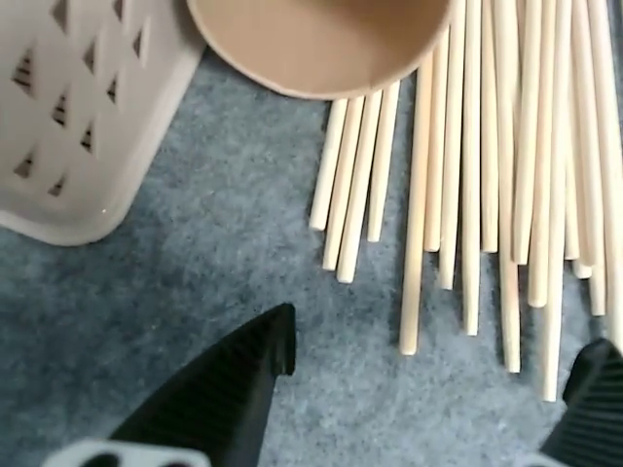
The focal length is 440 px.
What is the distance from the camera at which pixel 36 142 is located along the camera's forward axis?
99 millimetres

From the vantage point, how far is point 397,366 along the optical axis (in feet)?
0.472

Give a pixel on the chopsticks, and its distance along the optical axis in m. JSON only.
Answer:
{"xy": [487, 194], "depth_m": 0.154}

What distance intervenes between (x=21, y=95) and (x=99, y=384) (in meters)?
0.087

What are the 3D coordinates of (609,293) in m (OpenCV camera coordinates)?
(0.098, 0.020, 0.150)

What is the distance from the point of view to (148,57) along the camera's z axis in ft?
0.435

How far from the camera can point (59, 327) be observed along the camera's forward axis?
0.136 metres

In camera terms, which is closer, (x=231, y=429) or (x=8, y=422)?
(x=231, y=429)

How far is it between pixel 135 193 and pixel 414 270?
0.096 meters

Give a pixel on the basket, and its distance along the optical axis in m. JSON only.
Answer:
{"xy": [68, 116], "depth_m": 0.107}

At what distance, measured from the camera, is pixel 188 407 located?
8.7 cm

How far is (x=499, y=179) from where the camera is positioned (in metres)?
0.156

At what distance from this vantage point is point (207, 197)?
0.149 metres

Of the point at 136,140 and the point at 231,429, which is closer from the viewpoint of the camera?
the point at 231,429

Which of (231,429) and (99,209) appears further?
(99,209)

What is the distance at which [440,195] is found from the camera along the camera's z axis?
0.152 metres

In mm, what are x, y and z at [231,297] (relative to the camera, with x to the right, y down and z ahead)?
(-30, 21, 143)

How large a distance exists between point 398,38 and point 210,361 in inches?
4.70

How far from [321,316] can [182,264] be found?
0.049m
